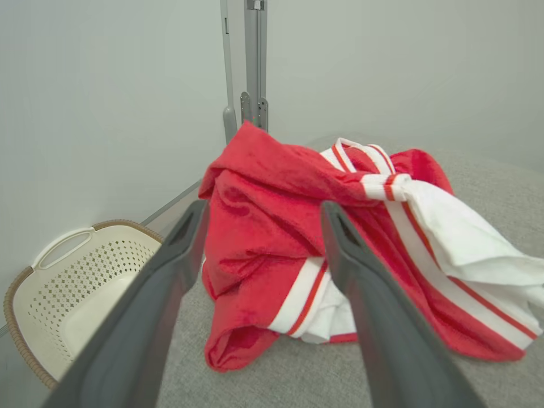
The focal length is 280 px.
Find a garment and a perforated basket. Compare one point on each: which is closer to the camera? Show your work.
Garment: at (251, 289), depth ≈ 15.7 cm
Perforated basket: at (64, 292), depth ≈ 54.7 cm
Depths: 15.7 < 54.7
Answer: garment
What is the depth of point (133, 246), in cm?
59.8
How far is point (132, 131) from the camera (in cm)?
56.8
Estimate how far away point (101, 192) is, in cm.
55.4
